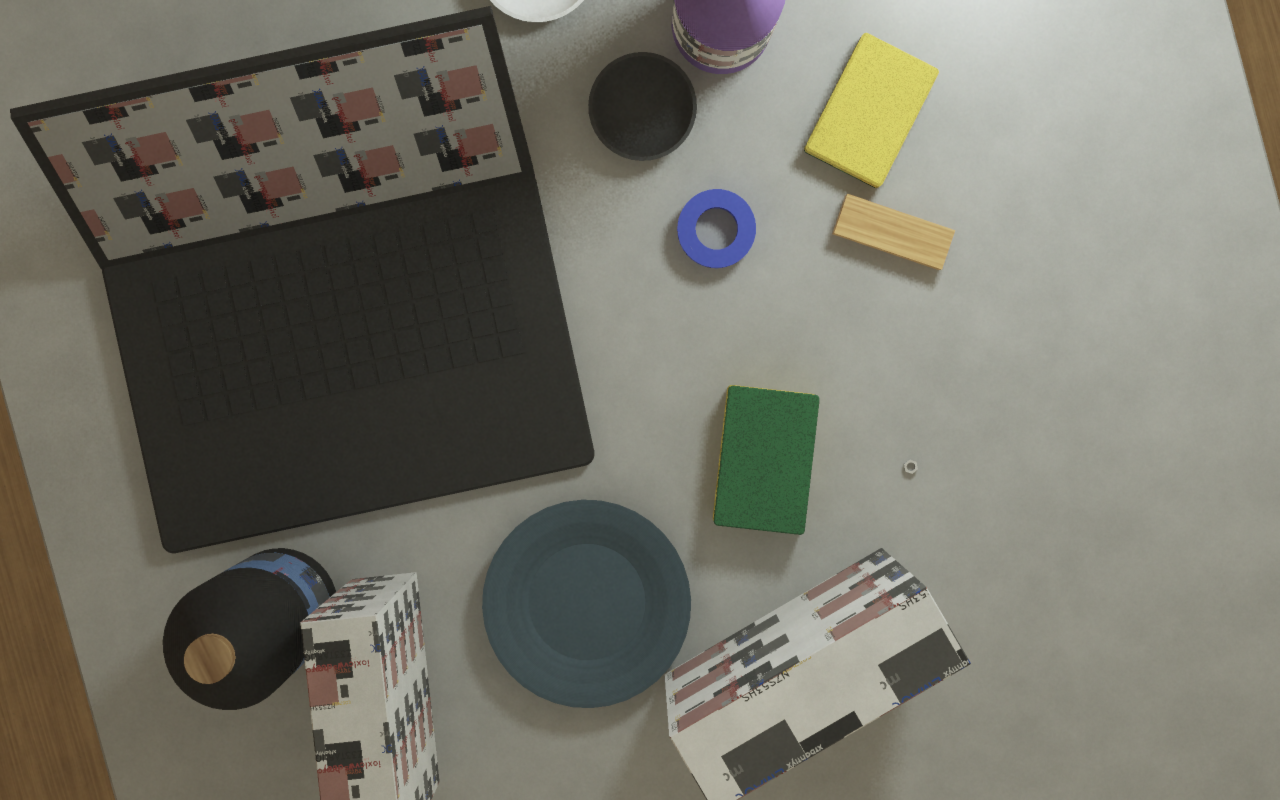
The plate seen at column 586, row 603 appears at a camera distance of 6.0 ft.
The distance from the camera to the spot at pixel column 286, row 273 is 6.0 ft.
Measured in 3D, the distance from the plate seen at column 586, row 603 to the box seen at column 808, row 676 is 1.1 ft.
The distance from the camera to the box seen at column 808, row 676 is 5.1 ft.
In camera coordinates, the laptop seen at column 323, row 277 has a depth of 6.0 ft.
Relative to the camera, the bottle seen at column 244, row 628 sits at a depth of 5.2 ft.
